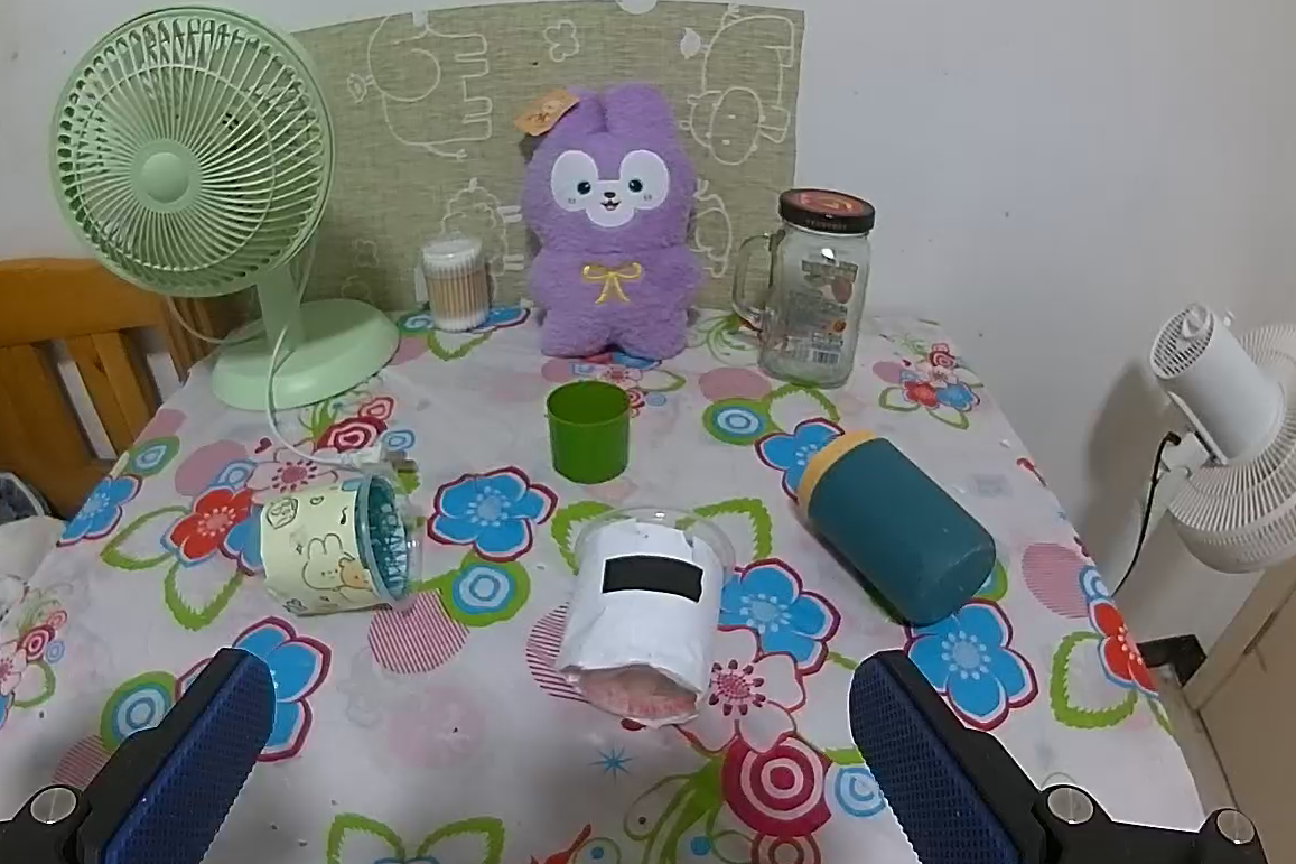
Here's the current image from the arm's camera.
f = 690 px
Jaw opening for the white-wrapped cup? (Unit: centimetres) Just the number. 6.4
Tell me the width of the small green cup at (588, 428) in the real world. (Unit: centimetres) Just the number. 4.9
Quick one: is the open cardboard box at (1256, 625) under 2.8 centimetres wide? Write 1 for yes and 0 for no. not found
